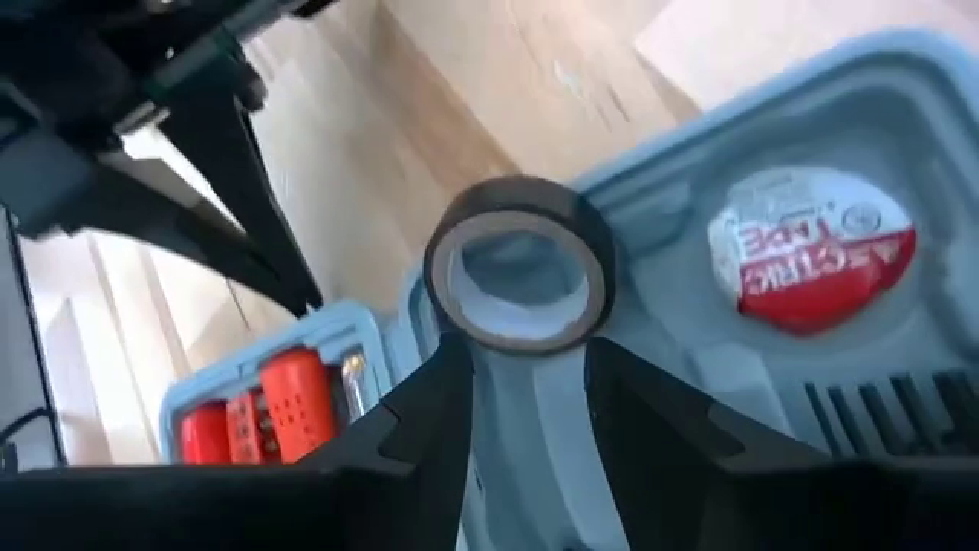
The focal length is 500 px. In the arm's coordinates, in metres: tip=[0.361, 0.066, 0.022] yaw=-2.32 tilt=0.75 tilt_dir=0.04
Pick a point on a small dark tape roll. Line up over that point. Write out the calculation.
Small dark tape roll: at (519, 286)
Spot straight below the gripper: (556, 361)
Error right in the picture ≈ -0.010 m
Error up in the picture ≈ 0.018 m
Picture right, in the arm's axes = (cos(yaw), sin(yaw)) = (cos(-2.32), sin(-2.32)) = (-0.681, -0.732)
Picture up, in the arm's axes = (-sin(yaw), cos(yaw)) = (0.732, -0.681)
Move = error right × picture right + error up × picture up = -0.010 × (-0.681, -0.732) + 0.018 × (0.732, -0.681) = (0.020, -0.005) m
Goal = tip + move = (0.361, 0.066) + (0.020, -0.005) = (0.381, 0.061) m
Length of the move = √(0.020² + (-0.005)²) = 0.021 m
Lined up before moving (within 0.02 m)? 0.021 ≥ 0.02, so no
